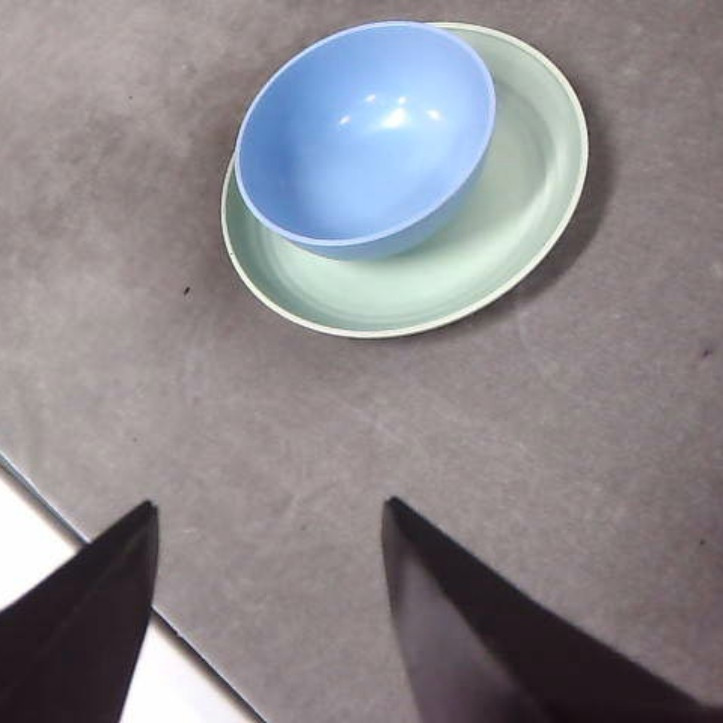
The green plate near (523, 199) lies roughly 296 millimetres from the fingertips.
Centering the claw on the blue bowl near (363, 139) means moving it 57 millimetres right and 48 millimetres up.
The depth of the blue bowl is 402 millimetres.
